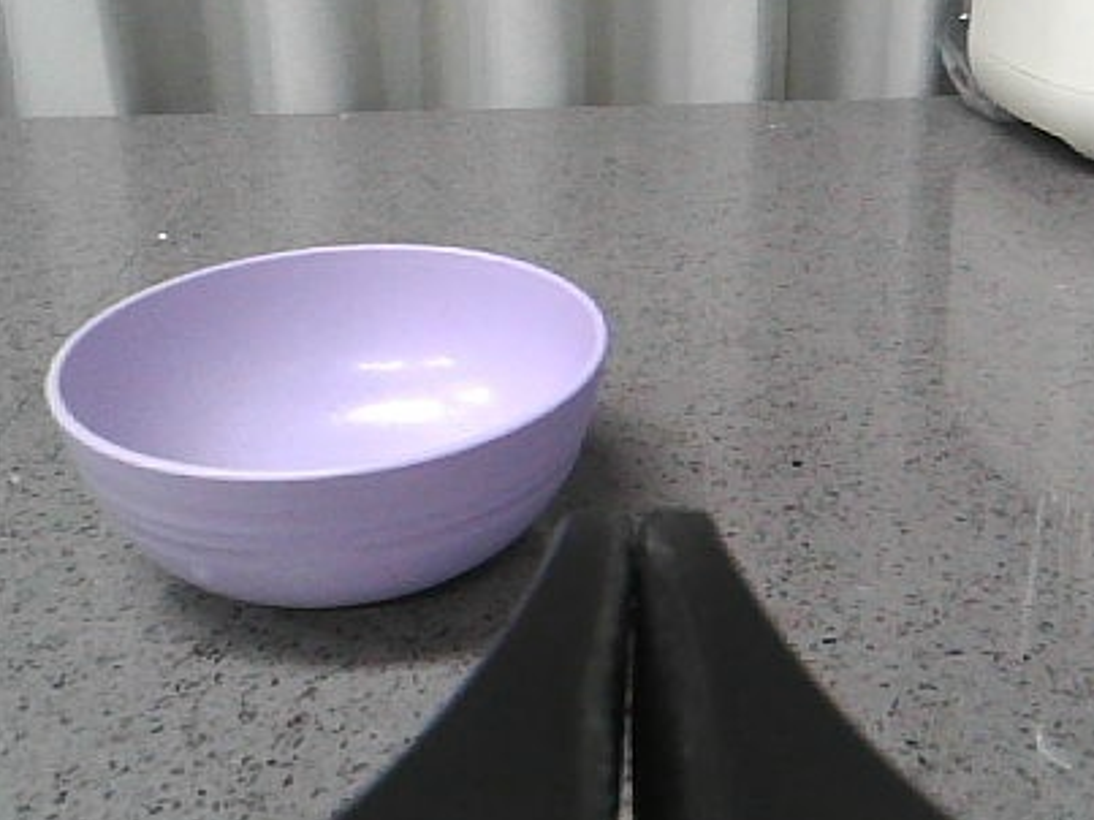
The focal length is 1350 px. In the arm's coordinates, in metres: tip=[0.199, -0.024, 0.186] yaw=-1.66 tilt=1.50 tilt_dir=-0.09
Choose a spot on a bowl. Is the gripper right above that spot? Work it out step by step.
Bowl: at (310, 427)
Spot straight below the gripper: below the picture
Error right in the picture ≈ -0.091 m
Error up in the picture ≈ 0.228 m
Picture right, in the arm's axes = (cos(yaw), sin(yaw)) = (cos(-1.66), sin(-1.66)) = (-0.089, -0.996)
Picture up, in the arm's axes = (-sin(yaw), cos(yaw)) = (0.996, -0.089)
Move = error right × picture right + error up × picture up = -0.091 × (-0.089, -0.996) + 0.228 × (0.996, -0.089) = (0.235, 0.070) m
Goal = tip + move = (0.199, -0.024) + (0.235, 0.070) = (0.434, 0.046) m
Length of the move = √(0.235² + 0.070²) = 0.245 m
Lined up (within 0.02 m)? 0.245 ≥ 0.02, so no
